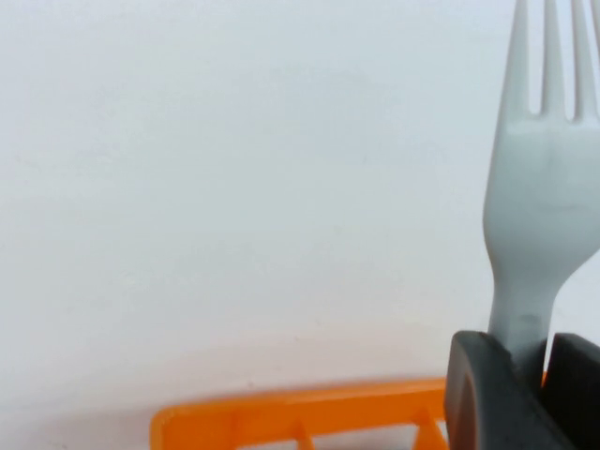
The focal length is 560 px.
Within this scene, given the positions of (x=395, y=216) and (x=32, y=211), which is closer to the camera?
(x=32, y=211)

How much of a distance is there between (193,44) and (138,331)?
15.6cm

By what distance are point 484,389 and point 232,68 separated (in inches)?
8.20

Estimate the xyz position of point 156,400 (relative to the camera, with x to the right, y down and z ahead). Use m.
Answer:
(-0.083, 0.100, 0.338)

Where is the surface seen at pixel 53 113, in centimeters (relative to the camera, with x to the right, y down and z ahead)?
(-10.5, -5.2, 24.8)

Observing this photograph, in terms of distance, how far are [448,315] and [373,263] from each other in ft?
0.236

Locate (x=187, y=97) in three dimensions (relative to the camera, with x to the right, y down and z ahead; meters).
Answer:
(-0.050, -0.062, 0.260)

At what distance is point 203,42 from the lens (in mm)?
252

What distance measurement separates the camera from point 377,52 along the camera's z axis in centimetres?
27.6

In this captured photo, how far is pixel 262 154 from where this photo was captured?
0.284 m

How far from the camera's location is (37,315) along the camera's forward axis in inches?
11.42

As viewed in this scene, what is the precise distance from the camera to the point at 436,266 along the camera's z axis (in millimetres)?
350

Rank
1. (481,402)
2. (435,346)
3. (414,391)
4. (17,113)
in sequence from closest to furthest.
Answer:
(481,402) → (17,113) → (414,391) → (435,346)

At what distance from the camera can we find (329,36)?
0.267m

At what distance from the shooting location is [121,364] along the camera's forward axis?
31.8 centimetres

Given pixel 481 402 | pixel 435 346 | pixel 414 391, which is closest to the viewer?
pixel 481 402

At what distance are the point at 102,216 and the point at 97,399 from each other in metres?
0.117

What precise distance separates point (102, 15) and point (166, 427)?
183mm

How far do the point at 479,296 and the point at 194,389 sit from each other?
0.622 ft

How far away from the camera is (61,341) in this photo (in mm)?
301

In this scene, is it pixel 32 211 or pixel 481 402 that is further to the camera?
pixel 32 211

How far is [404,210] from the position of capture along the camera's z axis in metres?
0.324

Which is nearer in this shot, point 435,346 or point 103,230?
point 103,230
